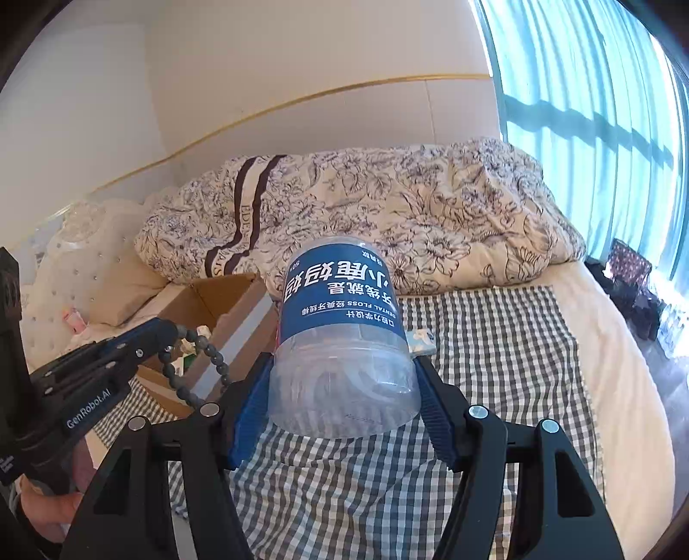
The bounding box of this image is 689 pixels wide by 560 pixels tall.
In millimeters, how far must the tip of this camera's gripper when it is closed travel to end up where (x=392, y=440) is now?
262

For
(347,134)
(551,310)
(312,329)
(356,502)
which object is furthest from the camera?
(347,134)

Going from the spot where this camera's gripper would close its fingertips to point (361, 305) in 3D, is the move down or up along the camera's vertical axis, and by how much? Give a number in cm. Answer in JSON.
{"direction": "up", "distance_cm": 3.0}

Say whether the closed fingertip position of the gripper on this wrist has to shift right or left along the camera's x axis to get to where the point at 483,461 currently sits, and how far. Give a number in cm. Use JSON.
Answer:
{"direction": "right", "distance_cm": 3.8}

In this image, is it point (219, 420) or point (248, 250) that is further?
point (248, 250)

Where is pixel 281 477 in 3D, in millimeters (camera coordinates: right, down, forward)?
(-87, 260, 293)

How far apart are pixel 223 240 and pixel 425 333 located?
786mm

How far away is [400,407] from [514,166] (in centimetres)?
85.0

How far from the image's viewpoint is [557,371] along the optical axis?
29.9cm

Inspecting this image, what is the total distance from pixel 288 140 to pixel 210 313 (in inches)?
41.11

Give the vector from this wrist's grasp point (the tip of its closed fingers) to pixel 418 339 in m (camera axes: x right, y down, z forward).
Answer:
(0.128, 0.051, 0.315)

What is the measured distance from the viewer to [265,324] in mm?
494

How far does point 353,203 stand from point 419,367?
0.733 m

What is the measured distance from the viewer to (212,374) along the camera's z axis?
345 millimetres

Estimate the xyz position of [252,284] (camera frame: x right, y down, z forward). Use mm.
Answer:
(-171, -9, 473)

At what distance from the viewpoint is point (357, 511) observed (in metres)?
0.236

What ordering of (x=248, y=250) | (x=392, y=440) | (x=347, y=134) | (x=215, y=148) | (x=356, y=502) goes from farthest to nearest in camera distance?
(x=215, y=148)
(x=347, y=134)
(x=248, y=250)
(x=392, y=440)
(x=356, y=502)

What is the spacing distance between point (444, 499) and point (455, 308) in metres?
0.349

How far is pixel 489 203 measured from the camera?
0.545 metres

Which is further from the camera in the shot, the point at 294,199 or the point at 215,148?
the point at 215,148

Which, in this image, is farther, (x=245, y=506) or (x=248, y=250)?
(x=248, y=250)

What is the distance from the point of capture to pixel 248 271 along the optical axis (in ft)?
2.267

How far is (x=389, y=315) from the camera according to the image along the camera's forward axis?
0.392ft

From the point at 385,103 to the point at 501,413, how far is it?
1262mm

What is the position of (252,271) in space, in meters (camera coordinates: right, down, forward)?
(-0.246, -0.049, 0.684)

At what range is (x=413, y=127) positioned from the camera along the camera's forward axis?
104.6 centimetres

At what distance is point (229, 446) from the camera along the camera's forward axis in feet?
0.209
